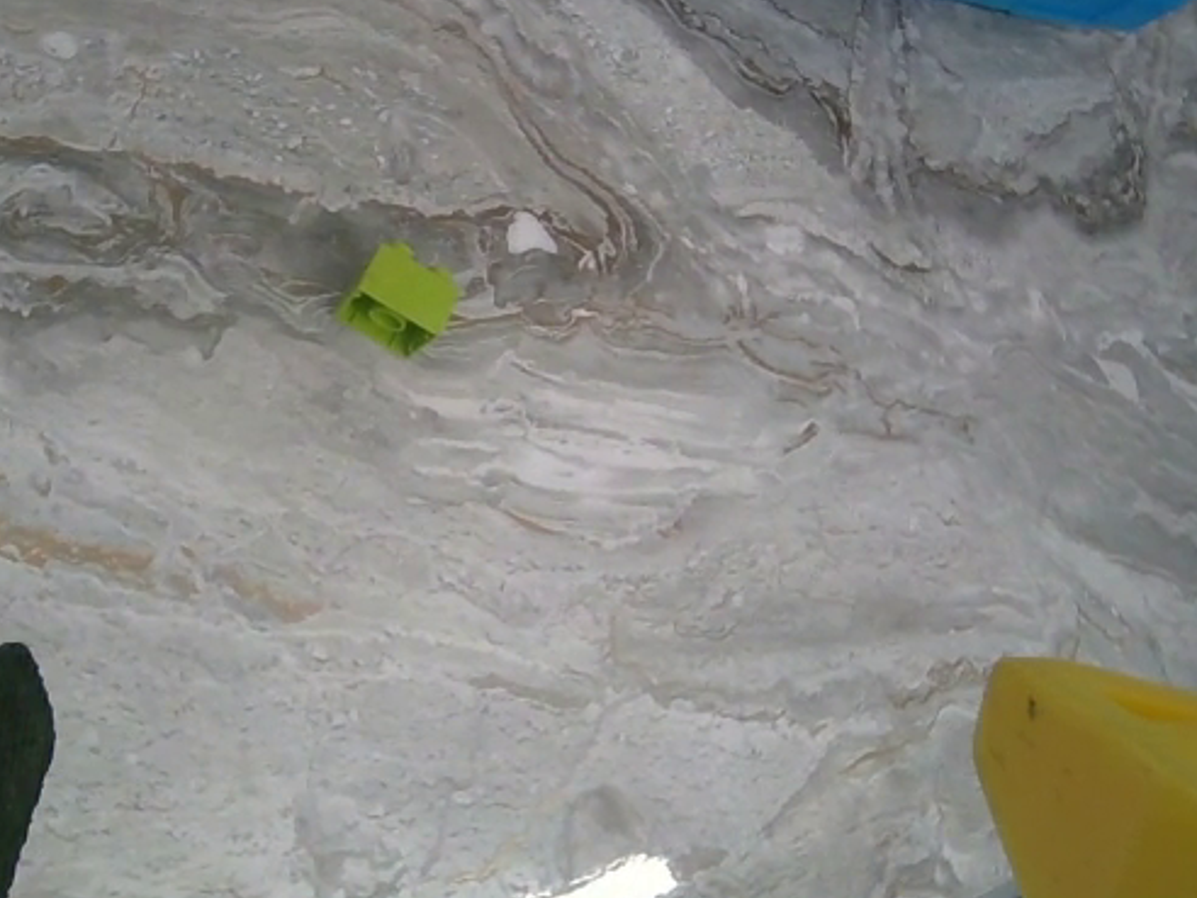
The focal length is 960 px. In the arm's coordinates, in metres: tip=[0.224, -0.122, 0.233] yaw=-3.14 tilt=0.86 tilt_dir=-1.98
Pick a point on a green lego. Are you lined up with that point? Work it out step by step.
Green lego: at (405, 300)
Spot straight below the gripper: (190, 685)
Offset right in the picture ≈ 0.052 m
Offset up in the picture ≈ 0.120 m
Picture right, in the arm's axes = (cos(yaw), sin(yaw)) = (cos(-3.14), sin(-3.14)) = (-1.000, -0.002)
Picture up, in the arm's axes = (-sin(yaw), cos(yaw)) = (0.002, -1.000)
Move = offset right × picture right + offset up × picture up = 0.052 × (-1.000, -0.002) + 0.120 × (0.002, -1.000) = (-0.052, -0.120) m
Target = tip + move = (0.224, -0.122) + (-0.052, -0.120) = (0.172, -0.242) m
Distance to move = √((-0.052)² + (-0.120)²) = 0.131 m
Lined up (within 0.02 m)? 0.131 ≥ 0.02, so no
